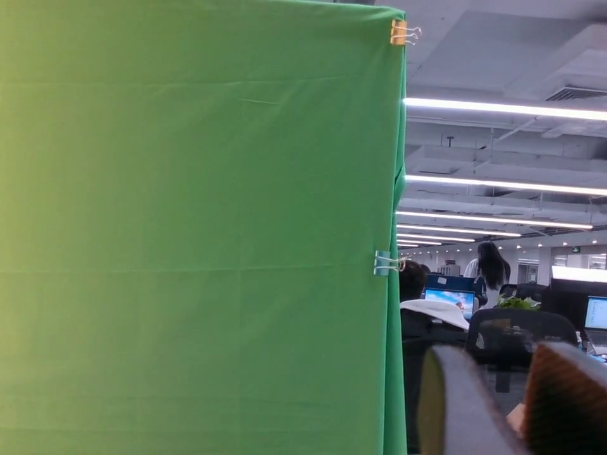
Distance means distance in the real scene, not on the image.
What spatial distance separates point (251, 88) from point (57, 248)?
1.027 feet

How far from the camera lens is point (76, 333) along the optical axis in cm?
71.6

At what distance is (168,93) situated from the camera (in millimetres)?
713

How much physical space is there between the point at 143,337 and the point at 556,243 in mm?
6669

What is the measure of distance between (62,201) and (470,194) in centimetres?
624.7

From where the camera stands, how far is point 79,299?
715 mm

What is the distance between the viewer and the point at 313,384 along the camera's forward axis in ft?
2.396

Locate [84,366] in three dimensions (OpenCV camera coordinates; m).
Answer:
(-0.276, 0.176, 0.717)

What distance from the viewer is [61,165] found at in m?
0.710

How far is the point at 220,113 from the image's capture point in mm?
716

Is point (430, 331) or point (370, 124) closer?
point (370, 124)

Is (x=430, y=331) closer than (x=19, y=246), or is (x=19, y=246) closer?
(x=19, y=246)

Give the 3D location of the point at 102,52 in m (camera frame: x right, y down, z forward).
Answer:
(-0.247, -0.216, 0.707)

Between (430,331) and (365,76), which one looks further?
(430,331)

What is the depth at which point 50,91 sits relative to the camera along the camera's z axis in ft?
2.316

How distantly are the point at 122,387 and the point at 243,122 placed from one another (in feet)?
1.205

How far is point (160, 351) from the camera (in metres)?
0.721

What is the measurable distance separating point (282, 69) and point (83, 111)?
0.251m

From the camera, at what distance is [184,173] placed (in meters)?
0.717

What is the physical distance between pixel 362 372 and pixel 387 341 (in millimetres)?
52

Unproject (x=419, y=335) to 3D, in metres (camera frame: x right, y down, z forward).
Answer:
(0.626, 0.583, 3.103)
